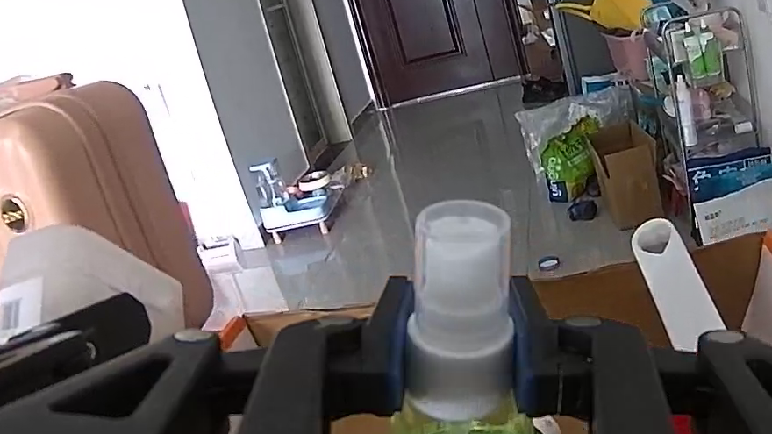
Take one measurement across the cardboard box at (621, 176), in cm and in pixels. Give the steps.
True size ≈ 19.2 cm
Opposite edges: (598, 181), (656, 171)
Size in pixels = sqrt((656 - 598)^2 + (181 - 171)^2) = 59 px
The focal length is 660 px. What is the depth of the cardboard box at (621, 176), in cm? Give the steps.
Depth = focal length * true size / size in pixels = 660 * 19.2 / 59 = 214.8 cm
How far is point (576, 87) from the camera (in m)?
2.939
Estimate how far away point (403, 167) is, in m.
3.414
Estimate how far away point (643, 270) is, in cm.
31.7
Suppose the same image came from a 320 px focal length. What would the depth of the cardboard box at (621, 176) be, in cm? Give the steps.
Depth = focal length * true size / size in pixels = 320 * 19.2 / 59 = 104.1 cm
